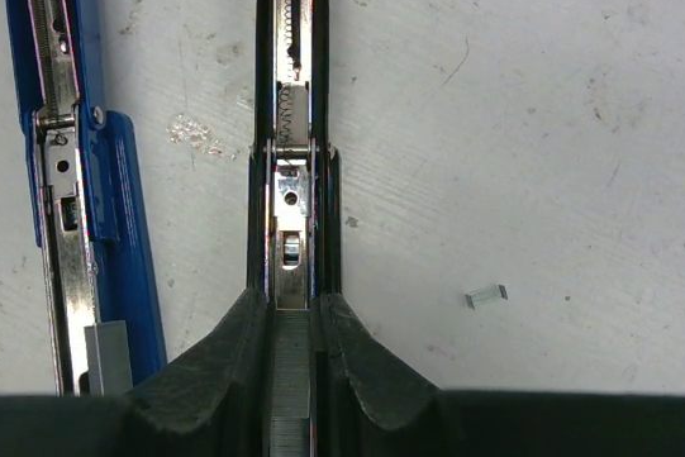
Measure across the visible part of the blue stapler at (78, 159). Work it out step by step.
Real size ≈ 3.6 cm
Edges: (28, 167), (135, 152)
Size in pixels = √((135 - 28)² + (167 - 152)²) = 108 px
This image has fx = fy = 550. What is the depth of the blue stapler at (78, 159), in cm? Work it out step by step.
Depth = focal length · real size / size in pixels = 550 · 3.6 / 108 = 18.3 cm
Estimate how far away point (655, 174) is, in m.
0.195
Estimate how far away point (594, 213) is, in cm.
19.6
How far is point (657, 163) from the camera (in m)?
0.195
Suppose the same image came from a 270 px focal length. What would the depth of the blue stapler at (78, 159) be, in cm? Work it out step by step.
Depth = focal length · real size / size in pixels = 270 · 3.6 / 108 = 9.0 cm
